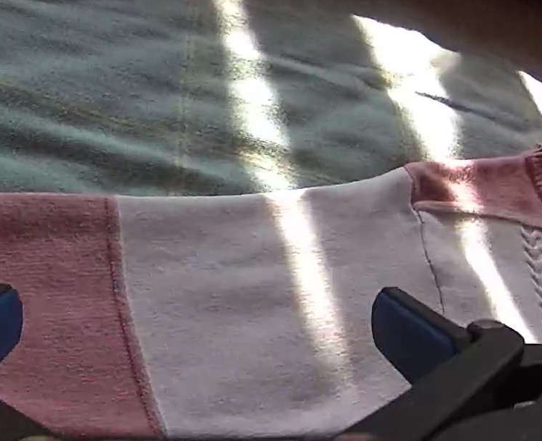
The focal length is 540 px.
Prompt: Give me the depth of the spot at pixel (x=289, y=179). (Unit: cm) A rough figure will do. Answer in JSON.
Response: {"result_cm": 32}

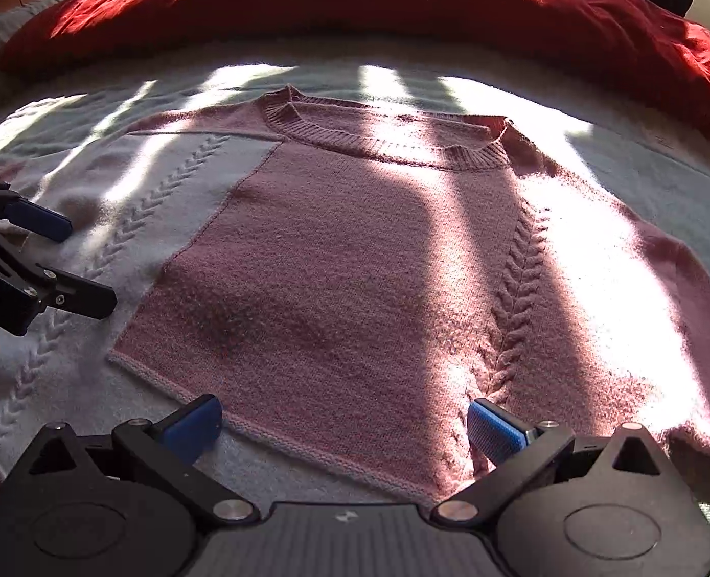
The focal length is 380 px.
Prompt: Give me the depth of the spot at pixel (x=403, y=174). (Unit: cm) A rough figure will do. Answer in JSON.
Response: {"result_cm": 24}

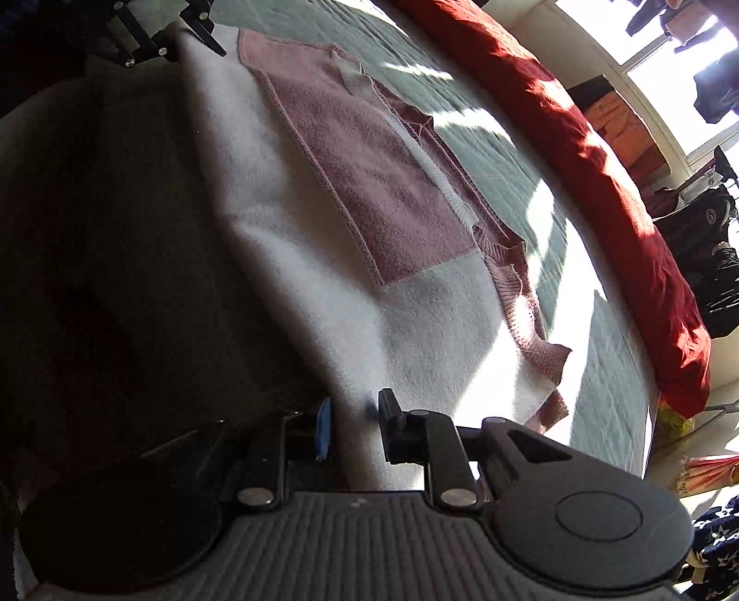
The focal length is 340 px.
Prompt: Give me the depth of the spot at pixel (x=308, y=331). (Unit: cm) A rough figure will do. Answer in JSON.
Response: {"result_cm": 15}

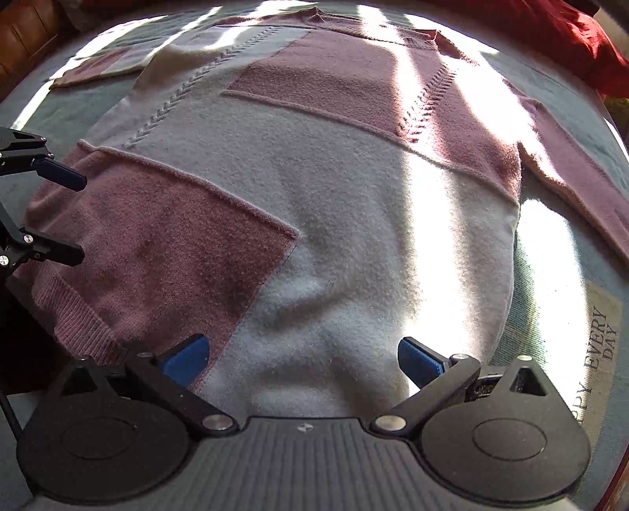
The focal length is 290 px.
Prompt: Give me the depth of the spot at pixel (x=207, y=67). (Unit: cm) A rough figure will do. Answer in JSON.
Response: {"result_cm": 26}

